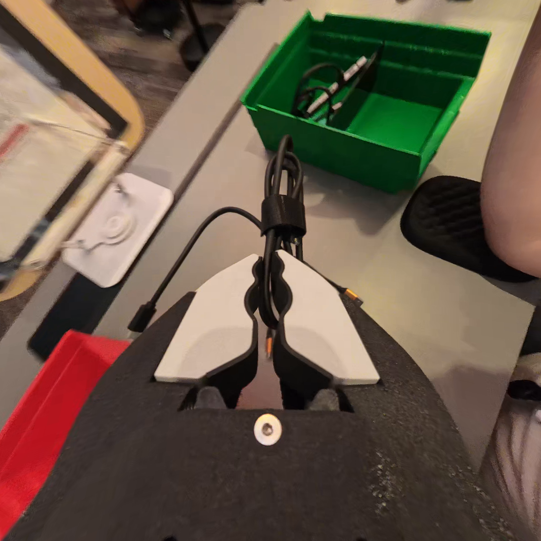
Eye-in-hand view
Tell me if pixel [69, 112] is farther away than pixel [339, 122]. no
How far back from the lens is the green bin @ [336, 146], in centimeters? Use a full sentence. Looking through the camera, the green bin @ [336, 146] is about 33cm away.
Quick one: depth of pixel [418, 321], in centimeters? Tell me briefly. The camera's distance to pixel [418, 321] comes out to 31cm.
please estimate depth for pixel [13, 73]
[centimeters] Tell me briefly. The scene depth at pixel [13, 73] is 25cm.
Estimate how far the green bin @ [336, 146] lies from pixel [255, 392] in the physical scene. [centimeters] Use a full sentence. The estimated distance from the green bin @ [336, 146] to pixel [255, 392] is 38cm.
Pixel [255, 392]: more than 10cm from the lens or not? yes
